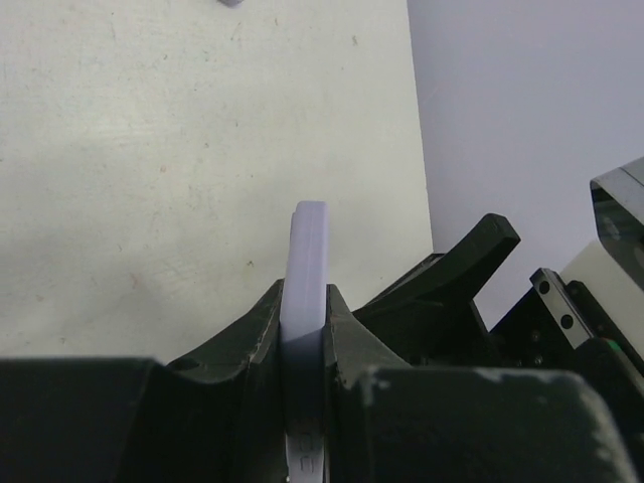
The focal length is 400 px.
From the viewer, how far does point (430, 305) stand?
0.214 meters

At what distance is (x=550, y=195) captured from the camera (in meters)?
0.617

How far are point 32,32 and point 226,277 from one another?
0.629 feet

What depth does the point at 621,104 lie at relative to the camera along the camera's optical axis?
543 millimetres

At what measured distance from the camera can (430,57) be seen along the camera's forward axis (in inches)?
25.62

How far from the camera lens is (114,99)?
9.61 inches

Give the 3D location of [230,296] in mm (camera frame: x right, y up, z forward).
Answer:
(-72, -40, 319)

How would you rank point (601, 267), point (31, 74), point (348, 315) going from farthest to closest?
1. point (31, 74)
2. point (601, 267)
3. point (348, 315)

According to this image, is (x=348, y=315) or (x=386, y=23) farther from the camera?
(x=386, y=23)

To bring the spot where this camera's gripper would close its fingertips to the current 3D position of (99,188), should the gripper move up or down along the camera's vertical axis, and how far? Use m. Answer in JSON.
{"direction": "up", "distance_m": 0.052}

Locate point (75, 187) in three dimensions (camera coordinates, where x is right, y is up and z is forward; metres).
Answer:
(-0.141, 0.034, 0.226)

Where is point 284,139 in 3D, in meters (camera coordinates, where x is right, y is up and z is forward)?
(-0.033, 0.100, 0.372)

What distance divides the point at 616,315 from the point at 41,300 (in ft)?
0.906

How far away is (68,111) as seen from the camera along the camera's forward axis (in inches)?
8.78

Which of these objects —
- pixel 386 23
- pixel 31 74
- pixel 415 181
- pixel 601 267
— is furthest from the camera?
pixel 415 181

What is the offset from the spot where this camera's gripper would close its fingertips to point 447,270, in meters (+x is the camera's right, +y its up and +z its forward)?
(0.073, 0.004, 0.060)

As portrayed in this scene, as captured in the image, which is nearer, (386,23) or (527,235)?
(386,23)

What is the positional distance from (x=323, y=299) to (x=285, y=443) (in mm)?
41

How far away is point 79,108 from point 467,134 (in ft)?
1.915

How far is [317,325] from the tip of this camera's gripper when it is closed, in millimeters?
49

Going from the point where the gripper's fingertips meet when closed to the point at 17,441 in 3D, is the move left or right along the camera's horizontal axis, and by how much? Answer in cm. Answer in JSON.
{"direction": "left", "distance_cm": 1.8}

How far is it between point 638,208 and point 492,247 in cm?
6.4

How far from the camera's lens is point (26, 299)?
0.206m

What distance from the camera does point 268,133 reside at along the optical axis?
354mm

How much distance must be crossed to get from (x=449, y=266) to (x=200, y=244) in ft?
0.590

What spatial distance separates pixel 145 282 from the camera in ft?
0.852

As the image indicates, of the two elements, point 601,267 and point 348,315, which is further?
point 601,267
